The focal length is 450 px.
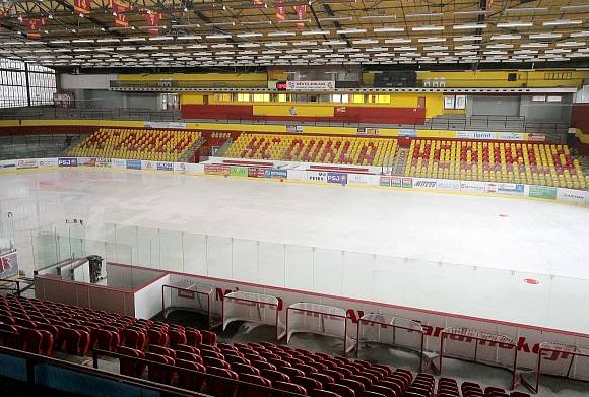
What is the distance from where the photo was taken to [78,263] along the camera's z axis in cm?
1218

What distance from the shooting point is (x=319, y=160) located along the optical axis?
1390 inches

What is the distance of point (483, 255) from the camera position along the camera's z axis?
15.8 meters

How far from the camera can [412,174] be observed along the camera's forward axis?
101 ft

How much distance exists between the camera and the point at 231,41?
3433 cm

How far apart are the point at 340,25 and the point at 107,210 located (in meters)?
17.6

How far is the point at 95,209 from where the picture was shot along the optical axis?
22.3m

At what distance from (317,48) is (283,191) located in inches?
471

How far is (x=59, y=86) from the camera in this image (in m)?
51.1

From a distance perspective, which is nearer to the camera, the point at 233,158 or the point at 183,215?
the point at 183,215

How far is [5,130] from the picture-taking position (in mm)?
43270

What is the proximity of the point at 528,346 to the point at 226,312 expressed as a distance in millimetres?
6664

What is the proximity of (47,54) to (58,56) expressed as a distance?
2.94 ft

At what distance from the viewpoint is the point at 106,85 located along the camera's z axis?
48970 mm

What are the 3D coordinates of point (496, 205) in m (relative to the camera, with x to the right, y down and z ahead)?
(11.48, 0.40, 24.91)

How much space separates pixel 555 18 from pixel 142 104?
3952 cm

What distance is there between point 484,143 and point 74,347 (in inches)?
1277

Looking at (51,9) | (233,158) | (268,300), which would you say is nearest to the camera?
(268,300)

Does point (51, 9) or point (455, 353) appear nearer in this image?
point (455, 353)

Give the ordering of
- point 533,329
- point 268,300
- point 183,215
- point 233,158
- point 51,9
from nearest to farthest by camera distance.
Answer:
point 533,329, point 268,300, point 183,215, point 51,9, point 233,158

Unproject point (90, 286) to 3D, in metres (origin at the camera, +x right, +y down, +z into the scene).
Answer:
(-4.78, 2.08, 10.83)

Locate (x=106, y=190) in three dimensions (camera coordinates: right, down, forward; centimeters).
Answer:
(-1142, -50, 2782)

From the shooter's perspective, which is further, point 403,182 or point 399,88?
point 399,88
